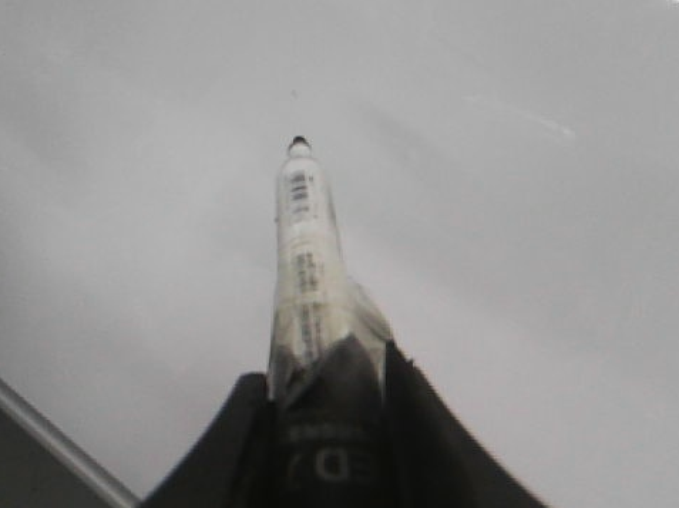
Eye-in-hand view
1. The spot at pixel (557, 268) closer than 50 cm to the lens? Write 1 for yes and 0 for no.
1
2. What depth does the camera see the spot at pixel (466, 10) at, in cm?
26.3 cm
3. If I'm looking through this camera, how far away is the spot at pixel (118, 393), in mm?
394 mm
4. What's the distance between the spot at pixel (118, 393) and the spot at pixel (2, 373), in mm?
92 mm
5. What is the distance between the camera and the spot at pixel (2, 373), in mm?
432 mm
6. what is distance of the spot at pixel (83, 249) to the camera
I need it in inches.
14.8 in
